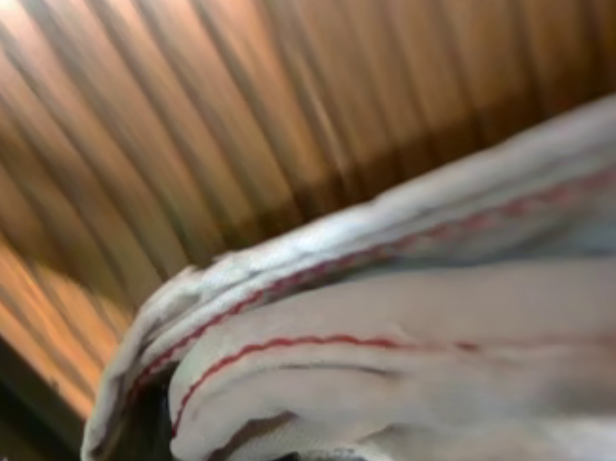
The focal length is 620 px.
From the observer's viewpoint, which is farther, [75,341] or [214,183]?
[75,341]

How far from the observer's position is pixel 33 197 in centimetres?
9.0

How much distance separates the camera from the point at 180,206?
85 millimetres

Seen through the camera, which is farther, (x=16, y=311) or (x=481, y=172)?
(x=16, y=311)

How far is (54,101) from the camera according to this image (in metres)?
0.075

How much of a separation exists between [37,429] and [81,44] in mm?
98

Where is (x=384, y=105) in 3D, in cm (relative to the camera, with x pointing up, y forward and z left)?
(1.3, 6.7, -0.8)

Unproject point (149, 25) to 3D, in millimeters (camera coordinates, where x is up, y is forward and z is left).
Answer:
(22, 65, 17)

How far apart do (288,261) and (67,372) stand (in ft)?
0.251

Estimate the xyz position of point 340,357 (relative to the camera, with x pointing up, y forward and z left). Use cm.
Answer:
(-1.5, 7.7, -0.4)

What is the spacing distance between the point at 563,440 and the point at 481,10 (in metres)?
0.050

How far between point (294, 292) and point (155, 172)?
0.025 meters

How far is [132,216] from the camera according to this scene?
0.089 m

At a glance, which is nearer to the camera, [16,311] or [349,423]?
[349,423]

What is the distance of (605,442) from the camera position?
0.075 metres

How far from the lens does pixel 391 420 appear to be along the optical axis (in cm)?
7.9

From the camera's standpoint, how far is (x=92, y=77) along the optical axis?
71 millimetres

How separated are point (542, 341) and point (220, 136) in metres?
0.042

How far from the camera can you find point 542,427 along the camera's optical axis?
7.7cm

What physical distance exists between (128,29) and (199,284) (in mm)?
36

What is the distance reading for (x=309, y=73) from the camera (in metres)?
0.066
